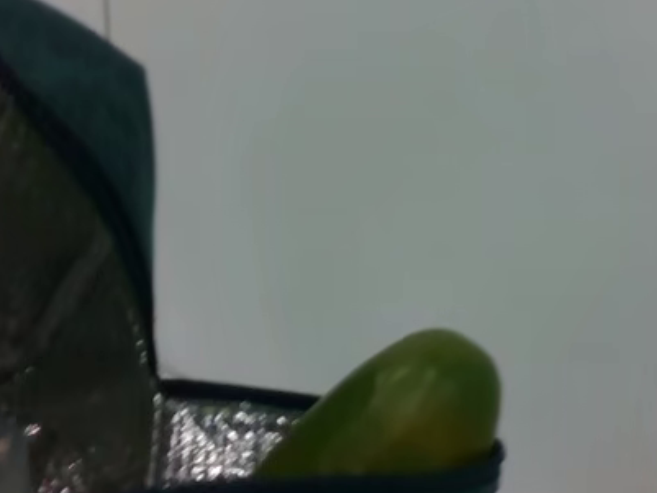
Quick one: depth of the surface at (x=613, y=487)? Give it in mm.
356 millimeters.

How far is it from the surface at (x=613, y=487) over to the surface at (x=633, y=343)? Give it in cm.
5.9 centimeters.

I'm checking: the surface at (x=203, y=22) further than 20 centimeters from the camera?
Yes.

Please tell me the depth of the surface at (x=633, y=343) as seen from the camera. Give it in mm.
333 millimeters.

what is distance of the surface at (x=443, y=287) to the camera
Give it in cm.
38.6 centimeters.

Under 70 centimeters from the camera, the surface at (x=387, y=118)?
Yes.

